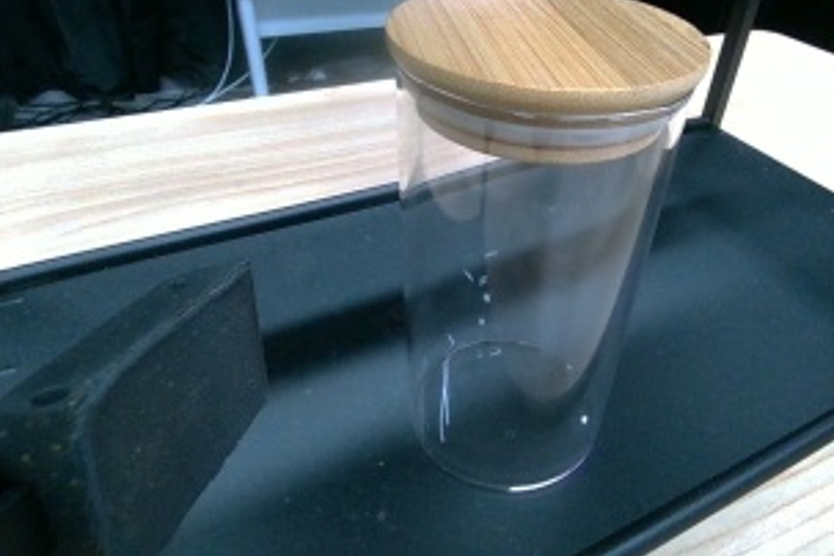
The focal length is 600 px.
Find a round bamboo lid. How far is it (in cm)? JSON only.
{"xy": [551, 50], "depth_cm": 11.6}
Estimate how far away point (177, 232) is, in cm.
25.8
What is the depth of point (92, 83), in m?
1.701
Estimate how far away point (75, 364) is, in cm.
6.1
